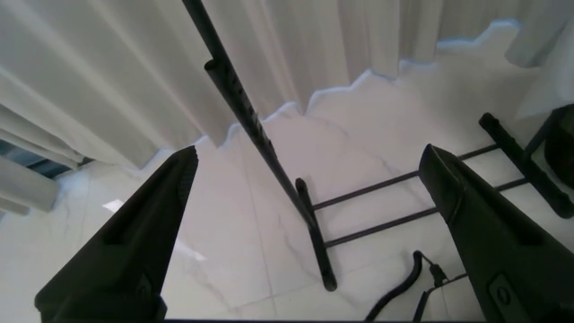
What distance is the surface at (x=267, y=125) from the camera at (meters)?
1.298 m.
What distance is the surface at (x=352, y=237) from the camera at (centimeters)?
95.2 cm.
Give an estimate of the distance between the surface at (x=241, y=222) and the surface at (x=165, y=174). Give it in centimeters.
Around 92.6 cm.
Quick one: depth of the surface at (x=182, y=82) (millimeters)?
Somewhere near 1067 mm.
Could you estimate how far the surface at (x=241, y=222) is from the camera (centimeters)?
I'd estimate 108.9 cm.
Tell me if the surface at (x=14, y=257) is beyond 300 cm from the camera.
Nope.
